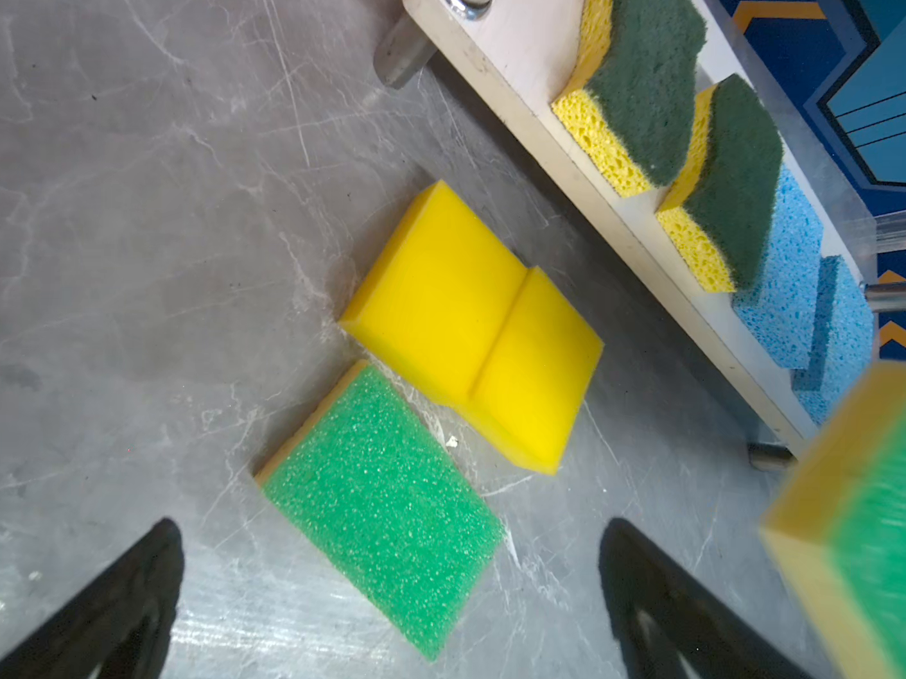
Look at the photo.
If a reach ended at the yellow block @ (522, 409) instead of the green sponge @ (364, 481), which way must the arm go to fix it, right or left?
Left
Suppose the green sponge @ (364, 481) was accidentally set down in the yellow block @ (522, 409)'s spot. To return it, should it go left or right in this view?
Left
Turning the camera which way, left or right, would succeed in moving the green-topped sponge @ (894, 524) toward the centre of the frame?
Right
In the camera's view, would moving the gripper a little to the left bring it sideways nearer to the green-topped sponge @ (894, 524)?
No
